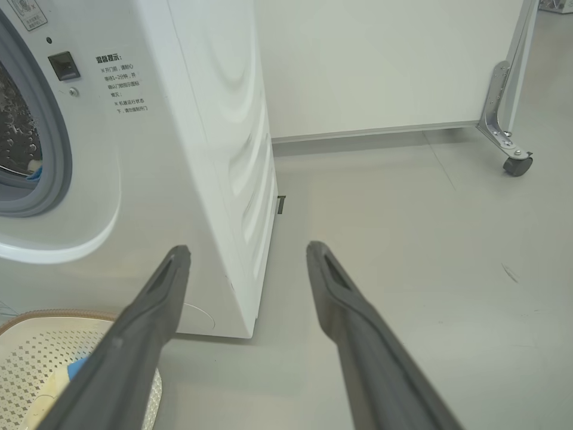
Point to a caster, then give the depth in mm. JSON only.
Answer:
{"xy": [517, 165], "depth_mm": 803}

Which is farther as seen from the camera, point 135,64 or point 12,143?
point 12,143

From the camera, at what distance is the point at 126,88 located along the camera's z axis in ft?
0.743

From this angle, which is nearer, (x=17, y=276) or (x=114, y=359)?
(x=114, y=359)

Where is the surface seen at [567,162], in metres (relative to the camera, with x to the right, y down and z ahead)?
(0.731, -0.136, 0.834)

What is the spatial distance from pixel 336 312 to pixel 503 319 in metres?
0.583

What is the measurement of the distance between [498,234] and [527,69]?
1.118 metres

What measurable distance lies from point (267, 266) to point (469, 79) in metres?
0.742

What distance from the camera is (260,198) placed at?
56.8 centimetres

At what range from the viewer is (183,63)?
0.832 feet

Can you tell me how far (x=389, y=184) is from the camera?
849 mm

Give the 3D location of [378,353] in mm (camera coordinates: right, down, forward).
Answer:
(22, 33, 74)

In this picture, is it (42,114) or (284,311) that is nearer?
(42,114)

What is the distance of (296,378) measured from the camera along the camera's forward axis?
1.565ft

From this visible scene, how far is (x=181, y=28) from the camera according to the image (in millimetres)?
248

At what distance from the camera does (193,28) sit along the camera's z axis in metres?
0.273

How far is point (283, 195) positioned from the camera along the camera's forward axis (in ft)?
2.811

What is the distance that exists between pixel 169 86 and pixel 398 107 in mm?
811
